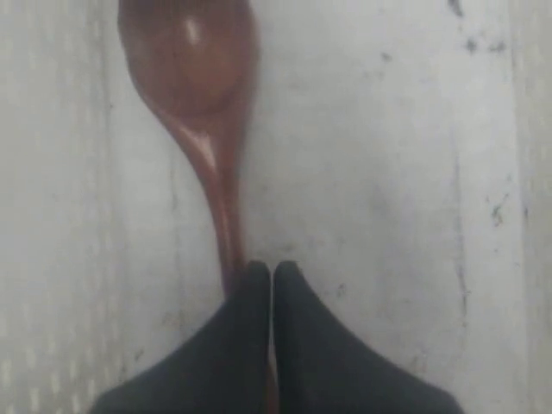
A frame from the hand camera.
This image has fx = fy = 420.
Q: Given 0.3 metres, is the point at (197,273) nearer the camera than that? Yes or no?
A: yes
Q: Depth estimate for the point at (348,117), please. In m, please. No need to be exact. Number only.
A: 0.14
Q: Can you tell how far the point at (382,202) is from the camera in m? No need to be exact. Number only.
A: 0.14
Q: depth from camera for the point at (384,18)
In m, please. No need to be exact. Number only.
A: 0.14
Q: How much distance separates the camera from the point at (143,311) in m? No need to be exact. Number only.
A: 0.14
Q: What's the range from the camera to the point at (486,366) in m? No need to be exact. Number only.
A: 0.14
